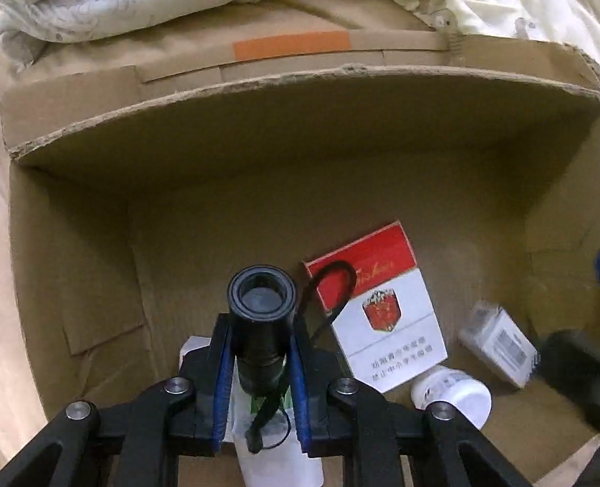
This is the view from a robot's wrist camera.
<question>Looking at this photo, what's the depth of the spot at pixel <91, 414>? (in cm) Roughly is fine. Number only.</question>
<answer>6</answer>
<question>Which is closest to the camera between the spot at pixel <357, 234> and the spot at pixel <287, 82>?</question>
<answer>spot at pixel <287, 82></answer>
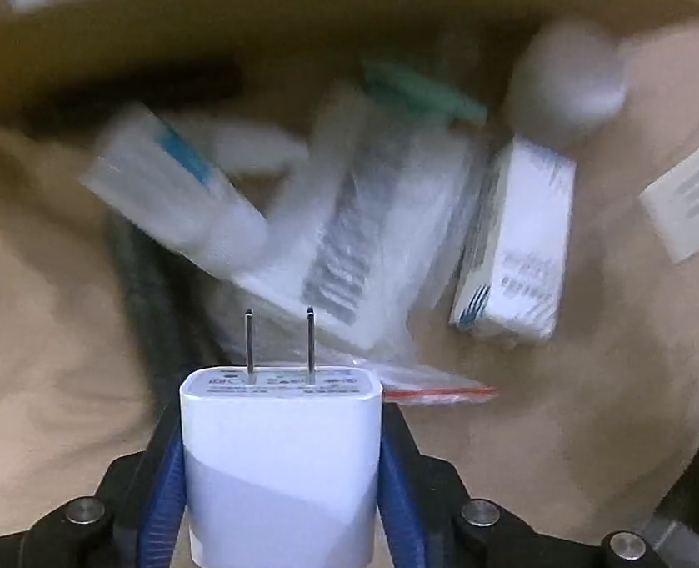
<question>Looking at this photo, what's the depth of the spot at pixel <454, 399>? (in cm) Roughly is fine. Number only.</question>
<answer>17</answer>
